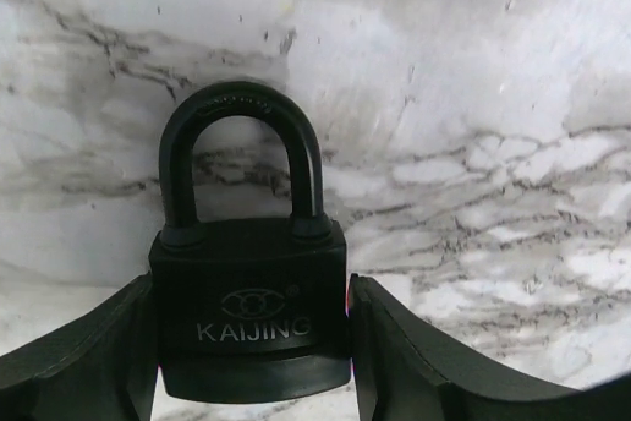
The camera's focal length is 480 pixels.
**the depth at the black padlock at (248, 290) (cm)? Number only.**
12

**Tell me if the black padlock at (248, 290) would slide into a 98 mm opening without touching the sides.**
yes

